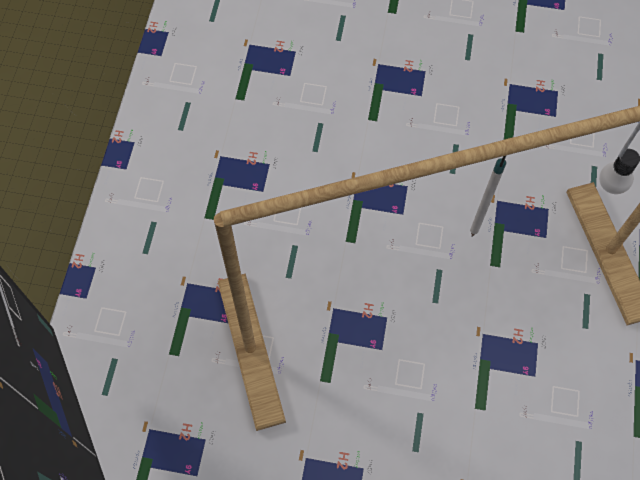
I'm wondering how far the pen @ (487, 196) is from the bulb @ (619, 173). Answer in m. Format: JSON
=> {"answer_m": 0.112}
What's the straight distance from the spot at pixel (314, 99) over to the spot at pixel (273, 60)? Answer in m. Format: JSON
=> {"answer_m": 0.073}
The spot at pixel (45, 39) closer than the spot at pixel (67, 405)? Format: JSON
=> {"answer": false}
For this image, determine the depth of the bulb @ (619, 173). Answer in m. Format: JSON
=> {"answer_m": 0.710}
